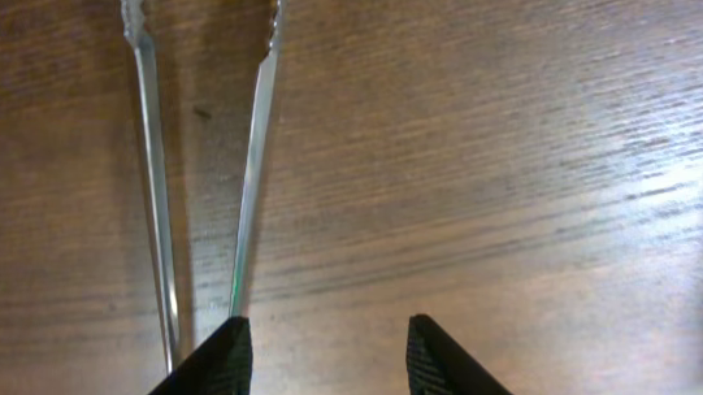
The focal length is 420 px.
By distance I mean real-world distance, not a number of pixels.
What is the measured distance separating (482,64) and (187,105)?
89 mm

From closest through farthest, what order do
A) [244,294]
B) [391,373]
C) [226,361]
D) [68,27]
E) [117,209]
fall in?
[226,361]
[68,27]
[117,209]
[244,294]
[391,373]

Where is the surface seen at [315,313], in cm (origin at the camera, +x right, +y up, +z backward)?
(-1.5, -4.7, -17.0)

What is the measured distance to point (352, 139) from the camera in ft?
0.437

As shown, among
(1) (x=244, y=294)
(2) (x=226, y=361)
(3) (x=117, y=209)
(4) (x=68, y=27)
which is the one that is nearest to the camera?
(2) (x=226, y=361)

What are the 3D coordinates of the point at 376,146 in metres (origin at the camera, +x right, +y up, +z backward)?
(0.008, 0.016, -0.135)

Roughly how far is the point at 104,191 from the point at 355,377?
12.9 centimetres

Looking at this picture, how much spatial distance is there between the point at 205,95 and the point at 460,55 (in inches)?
2.99

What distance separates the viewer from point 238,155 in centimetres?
13.4

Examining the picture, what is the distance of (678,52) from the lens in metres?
0.125

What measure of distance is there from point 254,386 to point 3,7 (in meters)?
0.168

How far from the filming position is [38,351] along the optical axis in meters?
0.174

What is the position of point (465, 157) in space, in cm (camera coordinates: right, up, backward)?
(3.7, 1.3, -13.8)

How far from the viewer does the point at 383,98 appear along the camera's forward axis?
0.127 meters

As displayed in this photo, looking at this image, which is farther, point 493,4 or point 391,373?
point 391,373

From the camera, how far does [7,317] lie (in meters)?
0.164

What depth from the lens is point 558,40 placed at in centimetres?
12.2

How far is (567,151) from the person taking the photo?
0.139m

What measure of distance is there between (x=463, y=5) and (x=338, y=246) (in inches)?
3.44

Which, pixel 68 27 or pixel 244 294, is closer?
pixel 68 27

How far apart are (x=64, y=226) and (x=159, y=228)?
0.034 meters

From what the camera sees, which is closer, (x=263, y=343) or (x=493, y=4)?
(x=493, y=4)

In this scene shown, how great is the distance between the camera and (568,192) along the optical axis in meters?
0.147
